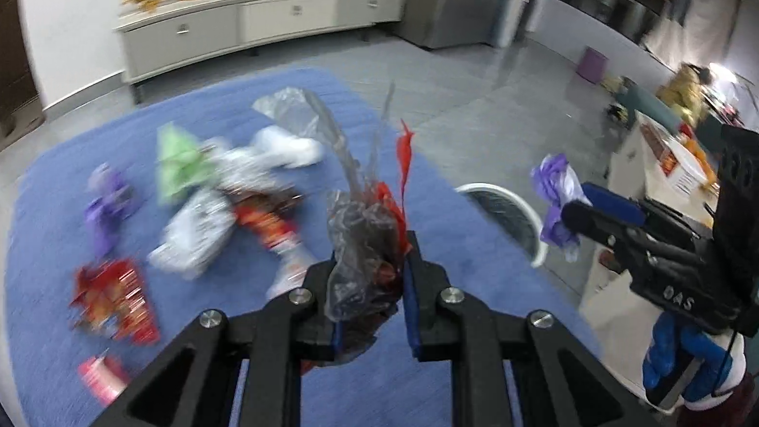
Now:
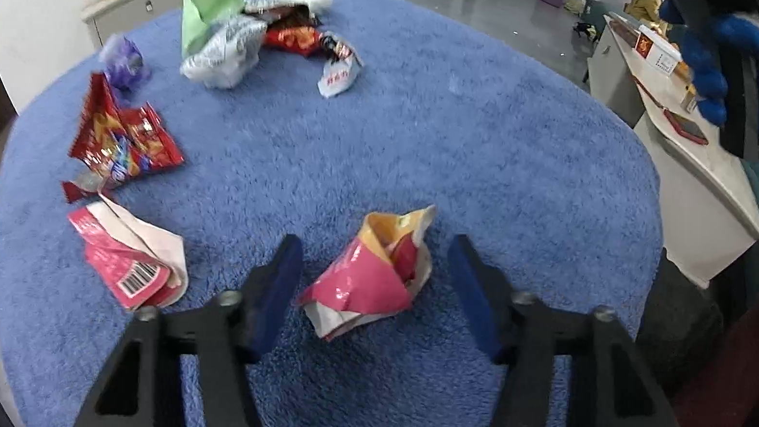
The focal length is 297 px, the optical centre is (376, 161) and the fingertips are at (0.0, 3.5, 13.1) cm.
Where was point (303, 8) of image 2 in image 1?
[272, 196]
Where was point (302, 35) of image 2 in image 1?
[267, 226]
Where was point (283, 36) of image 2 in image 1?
[250, 222]
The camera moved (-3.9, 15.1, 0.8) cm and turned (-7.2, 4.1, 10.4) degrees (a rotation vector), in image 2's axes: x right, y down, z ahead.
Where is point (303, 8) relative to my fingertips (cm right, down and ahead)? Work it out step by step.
In image 1: (272, 196)
Lens distortion: too large to triangulate
Depth ~ 23.0 cm
Right of the camera ~ -6.4 cm
Down from the camera ~ -13.3 cm
Offset = (right, down, depth) - fingertips = (-6.4, -13.3, 23.0) - (0.0, 3.5, 13.1) = (-6.4, -16.8, 9.9) cm
Between the fingers? no
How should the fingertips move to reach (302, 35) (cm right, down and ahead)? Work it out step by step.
In image 1: (267, 226)
Lens distortion: too large to triangulate
Depth ~ 22.9 cm
Right of the camera ~ -6.2 cm
Down from the camera ~ -10.6 cm
Offset = (right, down, depth) - fingertips = (-6.2, -10.6, 22.9) - (0.0, 3.5, 13.1) = (-6.2, -14.1, 9.8) cm
Between the fingers? no
